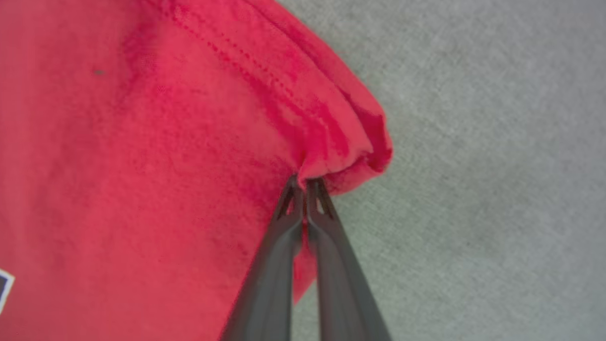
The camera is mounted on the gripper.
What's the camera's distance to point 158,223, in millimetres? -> About 110 millimetres.
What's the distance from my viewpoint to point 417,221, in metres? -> About 0.117 metres.
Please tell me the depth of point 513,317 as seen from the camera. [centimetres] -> About 14.7 centimetres.
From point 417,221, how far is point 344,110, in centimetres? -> About 6.4 centimetres.
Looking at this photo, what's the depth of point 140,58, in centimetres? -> About 9.0 centimetres.
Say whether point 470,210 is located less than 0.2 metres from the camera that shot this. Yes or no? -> Yes.
